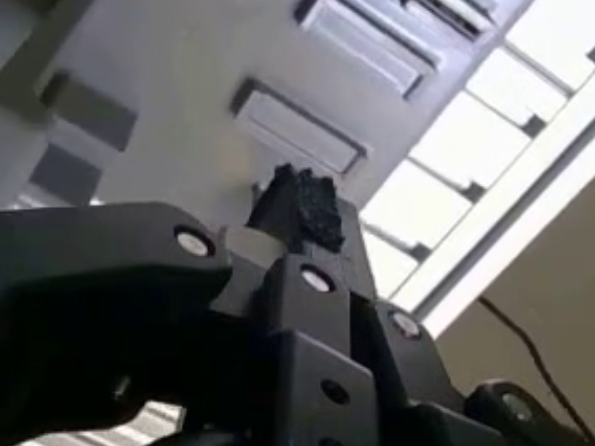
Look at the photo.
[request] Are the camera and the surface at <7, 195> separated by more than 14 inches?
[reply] no
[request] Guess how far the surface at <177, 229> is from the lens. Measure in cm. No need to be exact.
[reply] About 11 centimetres from the camera.
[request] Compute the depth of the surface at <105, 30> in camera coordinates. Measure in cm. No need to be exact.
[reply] Somewhere near 33 centimetres.
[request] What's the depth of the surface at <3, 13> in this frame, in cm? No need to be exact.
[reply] It's 33 centimetres away.
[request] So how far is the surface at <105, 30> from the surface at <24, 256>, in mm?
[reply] Around 259 millimetres.
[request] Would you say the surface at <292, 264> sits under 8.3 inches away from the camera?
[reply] yes
